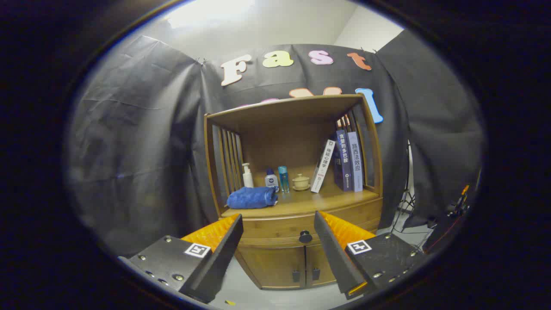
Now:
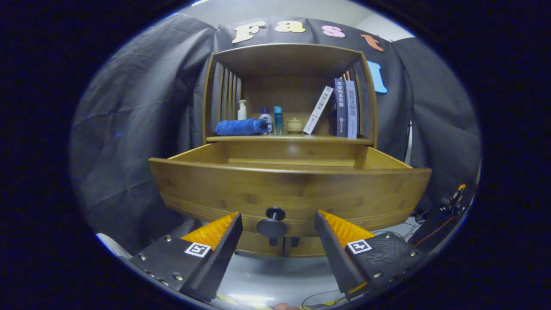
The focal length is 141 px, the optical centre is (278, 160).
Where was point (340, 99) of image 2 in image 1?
[344, 154]
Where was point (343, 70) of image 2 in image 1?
[342, 113]
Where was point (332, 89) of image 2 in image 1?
[334, 143]
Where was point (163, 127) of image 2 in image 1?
[170, 190]
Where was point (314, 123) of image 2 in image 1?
[320, 181]
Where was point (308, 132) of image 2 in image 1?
[316, 191]
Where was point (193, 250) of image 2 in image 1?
on the gripper
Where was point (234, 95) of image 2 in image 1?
[236, 156]
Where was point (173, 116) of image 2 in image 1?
[177, 177]
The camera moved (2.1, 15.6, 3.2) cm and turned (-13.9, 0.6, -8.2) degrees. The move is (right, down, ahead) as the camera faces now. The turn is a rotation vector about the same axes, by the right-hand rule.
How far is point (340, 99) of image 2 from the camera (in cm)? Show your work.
Match in image 1: (344, 154)
Lens distortion: too large to triangulate
Estimated depth ≈ 45.1 cm
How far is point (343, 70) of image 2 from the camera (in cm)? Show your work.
Match in image 1: (342, 113)
Lens distortion: too large to triangulate
Estimated depth ≈ 47.9 cm
